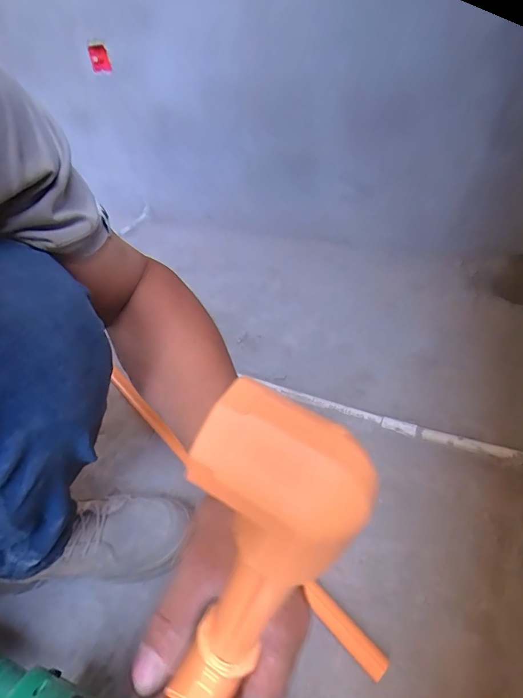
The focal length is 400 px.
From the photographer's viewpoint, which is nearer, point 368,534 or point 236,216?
point 368,534

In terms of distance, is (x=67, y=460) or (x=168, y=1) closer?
(x=67, y=460)

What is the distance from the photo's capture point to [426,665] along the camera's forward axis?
452 mm

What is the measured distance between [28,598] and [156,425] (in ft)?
0.958

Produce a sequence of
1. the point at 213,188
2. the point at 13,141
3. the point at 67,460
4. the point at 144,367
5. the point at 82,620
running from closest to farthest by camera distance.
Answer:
the point at 13,141 < the point at 67,460 < the point at 144,367 < the point at 82,620 < the point at 213,188

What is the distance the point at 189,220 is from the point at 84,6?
0.663 m

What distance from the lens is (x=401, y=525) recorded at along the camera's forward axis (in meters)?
0.547

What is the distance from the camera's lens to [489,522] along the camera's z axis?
1.735 ft

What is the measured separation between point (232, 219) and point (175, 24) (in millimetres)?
561

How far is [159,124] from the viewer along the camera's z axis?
1.328m

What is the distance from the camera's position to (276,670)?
0.650ft

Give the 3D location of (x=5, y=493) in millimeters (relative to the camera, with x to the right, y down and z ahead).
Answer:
(-164, 92, 257)

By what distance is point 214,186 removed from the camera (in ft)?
4.677

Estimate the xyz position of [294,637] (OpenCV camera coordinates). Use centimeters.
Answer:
(1.7, 15.0, 20.9)

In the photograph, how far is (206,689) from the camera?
0.675ft

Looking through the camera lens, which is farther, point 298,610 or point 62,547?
point 62,547

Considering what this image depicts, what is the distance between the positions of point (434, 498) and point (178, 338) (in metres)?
0.450

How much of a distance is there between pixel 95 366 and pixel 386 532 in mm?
464

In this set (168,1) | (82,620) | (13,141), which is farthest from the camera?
(168,1)

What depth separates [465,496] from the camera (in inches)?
22.15

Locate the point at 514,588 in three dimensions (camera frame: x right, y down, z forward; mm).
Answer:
(299, 283, 475)

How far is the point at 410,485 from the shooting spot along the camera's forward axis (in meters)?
0.588

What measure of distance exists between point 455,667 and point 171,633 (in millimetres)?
417
